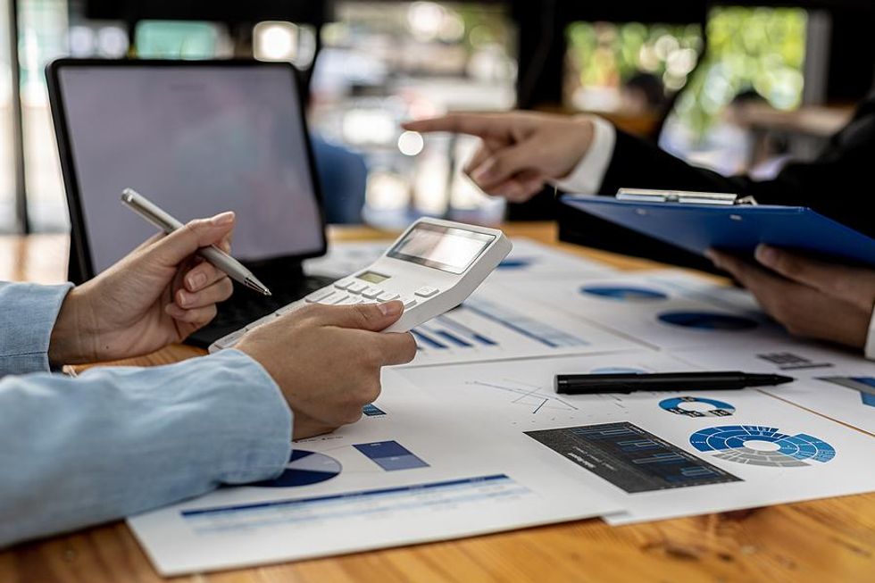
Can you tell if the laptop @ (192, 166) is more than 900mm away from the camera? Yes
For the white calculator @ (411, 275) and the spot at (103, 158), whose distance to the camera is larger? The spot at (103, 158), by depth.
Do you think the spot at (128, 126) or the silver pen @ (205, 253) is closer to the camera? The silver pen @ (205, 253) sits closer.
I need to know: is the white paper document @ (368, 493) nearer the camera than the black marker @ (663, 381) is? Yes
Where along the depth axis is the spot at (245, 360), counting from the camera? Roughly 84.8cm from the viewpoint.
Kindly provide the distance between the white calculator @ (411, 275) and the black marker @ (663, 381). Around 17.0cm.
